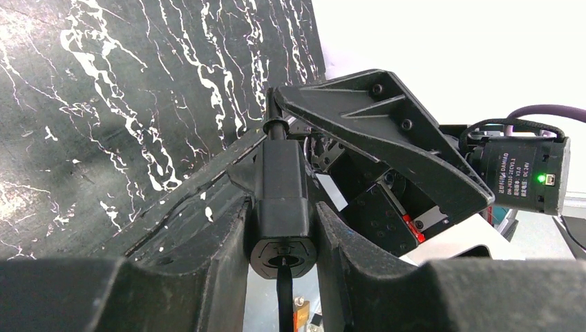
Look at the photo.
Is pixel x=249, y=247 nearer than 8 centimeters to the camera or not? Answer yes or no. no
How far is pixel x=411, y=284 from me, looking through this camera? I'd say 4.2 centimeters.
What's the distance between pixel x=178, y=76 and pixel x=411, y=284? roughly 42.9 centimeters
